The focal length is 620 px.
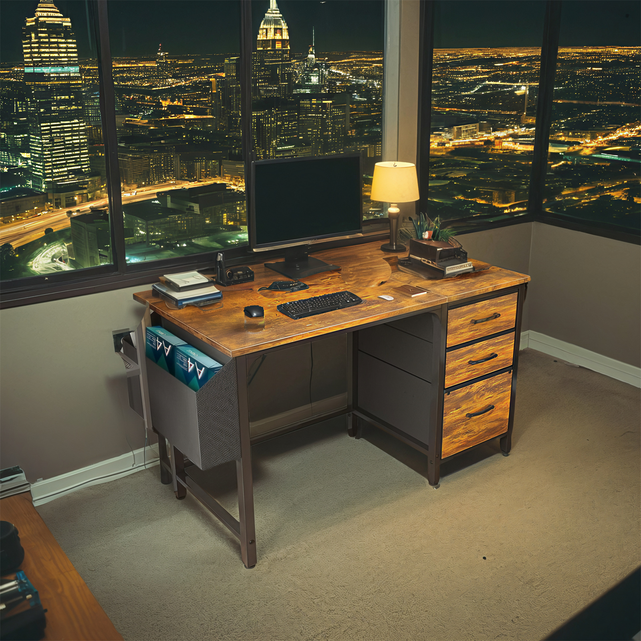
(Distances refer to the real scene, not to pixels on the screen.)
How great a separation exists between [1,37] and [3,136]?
13.8 inches

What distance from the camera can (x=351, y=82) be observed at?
316 centimetres

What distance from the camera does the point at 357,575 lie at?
2268 mm

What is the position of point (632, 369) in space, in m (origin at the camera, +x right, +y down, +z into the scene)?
(1.85, 0.29, 3.70)

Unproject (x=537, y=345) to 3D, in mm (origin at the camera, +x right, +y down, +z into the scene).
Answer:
(1467, 167, 4219)

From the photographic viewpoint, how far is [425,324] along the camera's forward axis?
264cm

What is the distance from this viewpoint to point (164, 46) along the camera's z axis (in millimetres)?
2613

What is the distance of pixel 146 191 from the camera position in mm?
2742

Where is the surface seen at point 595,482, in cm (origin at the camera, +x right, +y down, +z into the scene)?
(124, 73, 281)

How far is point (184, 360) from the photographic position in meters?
2.18

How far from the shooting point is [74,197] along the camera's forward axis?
8.46 feet

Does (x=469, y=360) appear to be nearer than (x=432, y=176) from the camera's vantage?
Yes

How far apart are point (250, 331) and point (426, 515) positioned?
1.12 metres

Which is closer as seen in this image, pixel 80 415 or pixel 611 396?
pixel 80 415

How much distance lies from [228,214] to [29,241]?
35.3 inches

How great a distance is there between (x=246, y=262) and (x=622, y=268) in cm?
223

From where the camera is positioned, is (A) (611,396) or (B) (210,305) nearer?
(B) (210,305)

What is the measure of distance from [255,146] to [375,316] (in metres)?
1.15

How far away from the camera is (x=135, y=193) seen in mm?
2715

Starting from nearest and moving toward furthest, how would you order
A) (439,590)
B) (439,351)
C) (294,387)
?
(439,590), (439,351), (294,387)

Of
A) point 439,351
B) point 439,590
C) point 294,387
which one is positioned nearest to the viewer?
point 439,590

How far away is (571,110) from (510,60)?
19.4 inches

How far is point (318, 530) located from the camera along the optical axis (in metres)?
2.52
